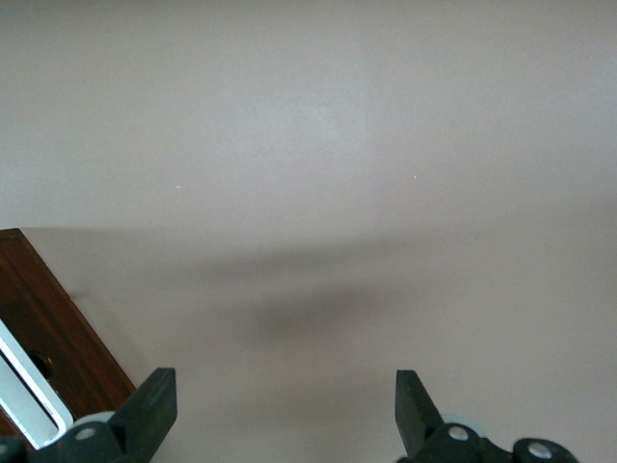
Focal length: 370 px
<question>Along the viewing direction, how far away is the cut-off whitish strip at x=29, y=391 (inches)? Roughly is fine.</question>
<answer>It's 16 inches away.</answer>
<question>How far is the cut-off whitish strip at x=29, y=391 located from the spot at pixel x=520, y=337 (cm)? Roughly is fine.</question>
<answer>I get 66 centimetres.</answer>
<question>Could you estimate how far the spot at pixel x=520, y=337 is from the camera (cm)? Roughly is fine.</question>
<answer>Maybe 59 centimetres.</answer>
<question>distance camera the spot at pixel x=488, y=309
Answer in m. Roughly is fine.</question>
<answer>0.58 metres from the camera.</answer>
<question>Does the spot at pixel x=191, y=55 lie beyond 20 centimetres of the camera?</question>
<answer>Yep.</answer>
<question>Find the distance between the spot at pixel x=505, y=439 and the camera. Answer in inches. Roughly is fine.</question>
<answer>25 inches from the camera.</answer>
